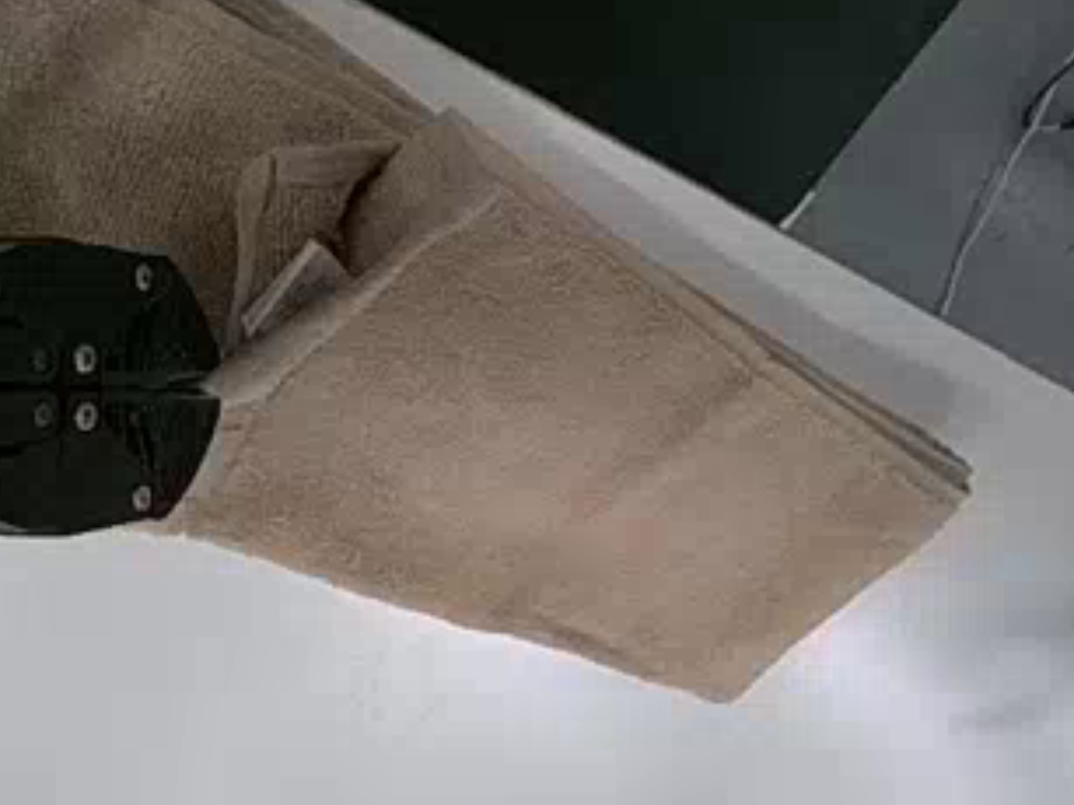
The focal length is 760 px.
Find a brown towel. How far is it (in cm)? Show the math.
Location: (537, 449)
Edge pixels: (242, 548), (509, 158)
Apparent span = √((509 - 242)² + (548 - 158)²) = 473 px
Physical span ≈ 16.7 cm
Distance = focal length × physical span / apparent span = 760 × 16.7 / 473 = 26.8 cm
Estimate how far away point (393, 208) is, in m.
0.230
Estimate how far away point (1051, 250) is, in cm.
133.1
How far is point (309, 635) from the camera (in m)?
0.349
